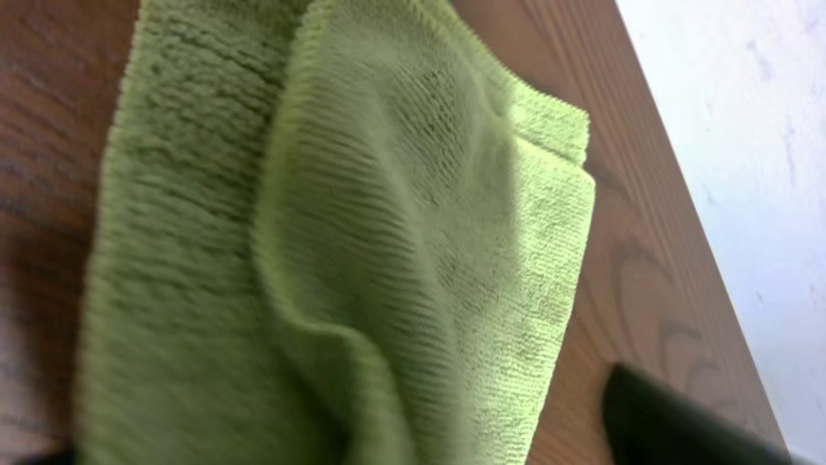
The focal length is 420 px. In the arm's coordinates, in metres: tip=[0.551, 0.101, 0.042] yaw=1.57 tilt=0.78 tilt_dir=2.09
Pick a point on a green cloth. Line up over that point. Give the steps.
Green cloth: at (349, 187)
Spot straight below the gripper: (365, 356)
Error right in the picture ~ -0.001 m
Error up in the picture ~ 0.043 m
Picture right, in the arm's axes = (cos(yaw), sin(yaw)) = (cos(1.57), sin(1.57)) = (0.001, 1.000)
Picture up, in the arm's axes = (-sin(yaw), cos(yaw)) = (-1.000, 0.001)
Move = error right * picture right + error up * picture up = -0.001 * (0.001, 1.000) + 0.043 * (-1.000, 0.001) = (-0.043, -0.001) m
Target = tip + move = (0.551, 0.101) + (-0.043, -0.001) = (0.508, 0.100) m
Distance to move = sqrt((-0.043)**2 + (-0.001)**2) = 0.043 m
Lined up already (within 0.02 m)? 0.043 >= 0.02, so no
